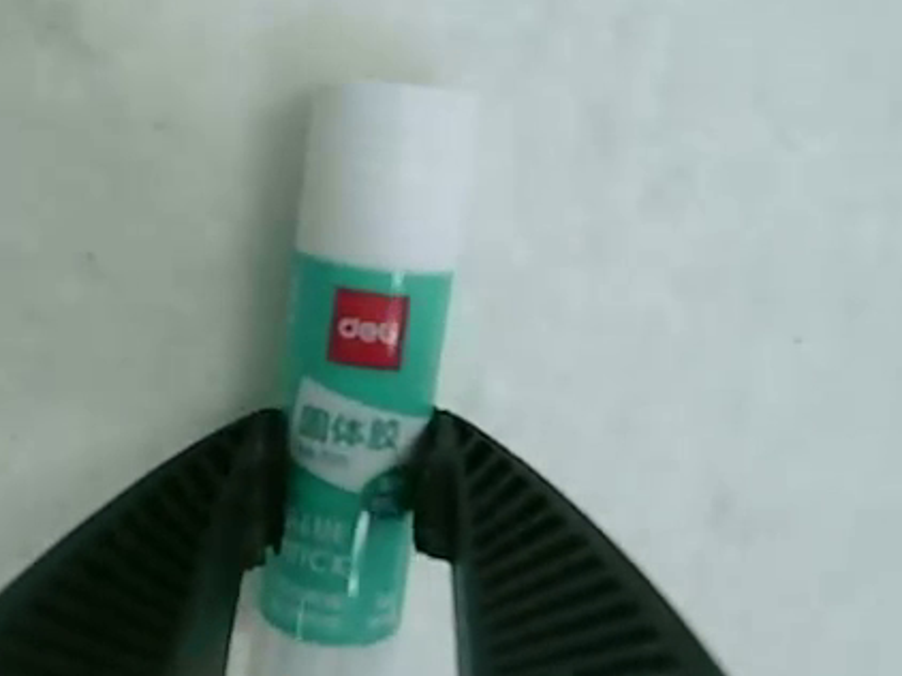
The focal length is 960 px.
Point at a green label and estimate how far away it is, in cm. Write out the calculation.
Pixel: (364, 358)
Edges: (322, 643), (373, 270)
Span in pixels = √((373 - 322)² + (643 - 270)²) = 376 px
Physical span ≈ 5.1 cm
Depth = focal length · physical span / span in pixels = 960 · 5.1 / 376 = 13.0 cm
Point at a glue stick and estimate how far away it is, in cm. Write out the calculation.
Pixel: (387, 159)
Edges: (284, 396), (428, 415)
Span in pixels = √((428 - 284)² + (415 - 396)²) = 145 px
Physical span ≈ 1.9 cm
Depth = focal length · physical span / span in pixels = 960 · 1.9 / 145 = 12.6 cm
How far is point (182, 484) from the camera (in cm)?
11.0
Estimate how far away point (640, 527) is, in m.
0.159
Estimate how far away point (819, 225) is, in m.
0.150
